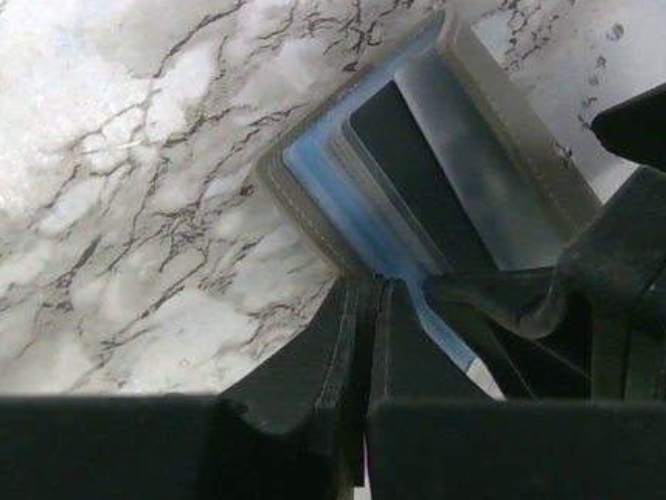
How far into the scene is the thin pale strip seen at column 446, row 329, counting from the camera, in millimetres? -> approximately 192 mm
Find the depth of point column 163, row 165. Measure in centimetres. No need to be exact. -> approximately 20 cm
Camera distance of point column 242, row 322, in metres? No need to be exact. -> approximately 0.22 m
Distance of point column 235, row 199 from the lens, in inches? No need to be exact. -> approximately 8 in
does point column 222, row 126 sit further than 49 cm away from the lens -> no
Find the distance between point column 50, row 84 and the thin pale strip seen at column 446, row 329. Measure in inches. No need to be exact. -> approximately 6 in
